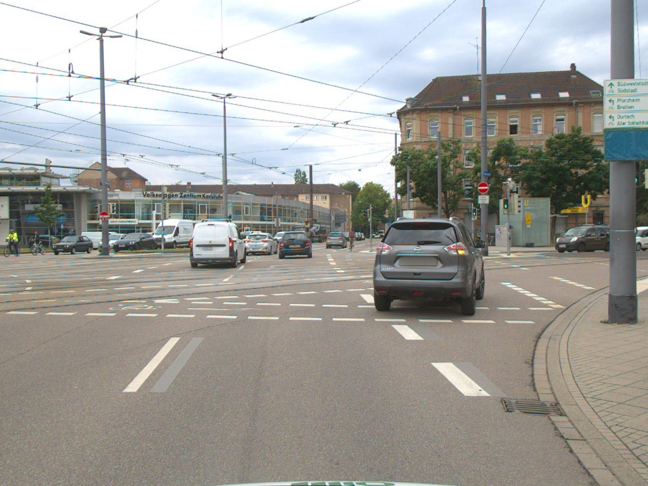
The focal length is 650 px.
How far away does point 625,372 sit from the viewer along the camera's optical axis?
6.99m

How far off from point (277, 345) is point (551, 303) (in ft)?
23.5

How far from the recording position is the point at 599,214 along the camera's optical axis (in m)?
76.6

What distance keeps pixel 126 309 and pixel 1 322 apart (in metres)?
2.25

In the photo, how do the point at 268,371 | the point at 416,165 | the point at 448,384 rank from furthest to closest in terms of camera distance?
the point at 416,165 → the point at 268,371 → the point at 448,384

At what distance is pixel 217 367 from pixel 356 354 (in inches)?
71.6

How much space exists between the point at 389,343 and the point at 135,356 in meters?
3.30

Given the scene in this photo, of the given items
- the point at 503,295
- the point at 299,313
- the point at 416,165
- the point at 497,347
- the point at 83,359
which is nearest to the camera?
the point at 83,359

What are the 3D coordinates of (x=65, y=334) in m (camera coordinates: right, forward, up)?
(-3.57, 8.95, -1.21)

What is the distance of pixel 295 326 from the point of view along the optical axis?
1009cm

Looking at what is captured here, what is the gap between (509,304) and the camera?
44.3 ft

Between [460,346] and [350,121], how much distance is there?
1821 cm

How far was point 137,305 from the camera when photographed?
1229 cm

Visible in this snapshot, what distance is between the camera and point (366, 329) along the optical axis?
391 inches

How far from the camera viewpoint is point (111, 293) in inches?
565

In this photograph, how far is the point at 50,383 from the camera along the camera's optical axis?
6.30 meters

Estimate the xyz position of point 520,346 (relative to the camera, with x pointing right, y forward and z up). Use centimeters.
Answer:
(260, 871, -130)

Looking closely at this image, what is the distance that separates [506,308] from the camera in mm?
12715

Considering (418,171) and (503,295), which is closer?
(503,295)

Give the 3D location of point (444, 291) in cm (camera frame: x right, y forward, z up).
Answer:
(201, 1092, -77)

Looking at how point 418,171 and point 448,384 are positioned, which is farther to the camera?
point 418,171

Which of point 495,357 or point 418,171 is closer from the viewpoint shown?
point 495,357

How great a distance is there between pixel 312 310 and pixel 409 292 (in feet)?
6.43
